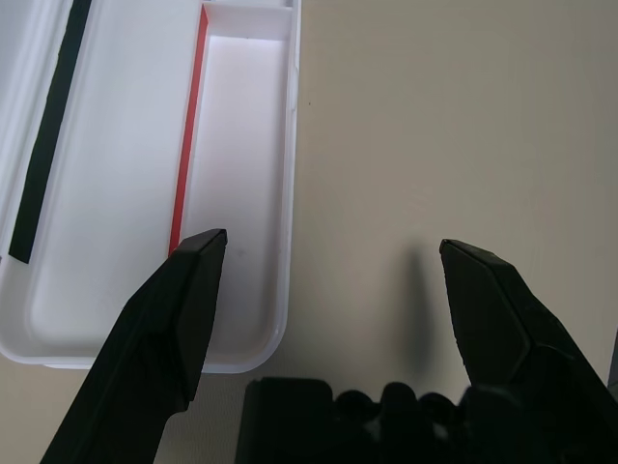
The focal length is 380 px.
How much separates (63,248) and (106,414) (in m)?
0.086

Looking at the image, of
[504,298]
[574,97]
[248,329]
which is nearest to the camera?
[504,298]

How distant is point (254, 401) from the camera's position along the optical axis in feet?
0.202

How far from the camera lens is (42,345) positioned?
118mm

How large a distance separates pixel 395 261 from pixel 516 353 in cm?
5.9

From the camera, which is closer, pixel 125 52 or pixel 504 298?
pixel 504 298

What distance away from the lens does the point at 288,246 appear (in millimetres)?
132

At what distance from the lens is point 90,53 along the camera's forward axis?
151 millimetres

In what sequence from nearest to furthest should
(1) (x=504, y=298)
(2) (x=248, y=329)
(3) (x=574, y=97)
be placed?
(1) (x=504, y=298) → (2) (x=248, y=329) → (3) (x=574, y=97)

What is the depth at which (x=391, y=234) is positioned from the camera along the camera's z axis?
13.6 cm

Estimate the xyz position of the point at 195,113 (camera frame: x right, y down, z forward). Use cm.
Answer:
(-4.3, -4.6, 14.6)

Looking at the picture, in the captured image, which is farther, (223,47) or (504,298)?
(223,47)

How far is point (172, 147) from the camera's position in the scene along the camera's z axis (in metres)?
0.139

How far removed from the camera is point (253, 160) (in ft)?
0.456

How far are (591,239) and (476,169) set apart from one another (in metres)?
0.050

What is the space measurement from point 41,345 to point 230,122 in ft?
0.320

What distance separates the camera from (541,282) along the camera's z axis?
137mm

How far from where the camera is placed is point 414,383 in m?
0.125

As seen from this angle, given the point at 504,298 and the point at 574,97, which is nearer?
the point at 504,298

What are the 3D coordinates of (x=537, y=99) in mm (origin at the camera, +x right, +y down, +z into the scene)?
(97, -57, 160)

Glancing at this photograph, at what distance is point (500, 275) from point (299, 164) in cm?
7.9

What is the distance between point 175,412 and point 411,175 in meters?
0.109

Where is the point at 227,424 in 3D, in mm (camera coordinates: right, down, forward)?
(-25, 60, 119)
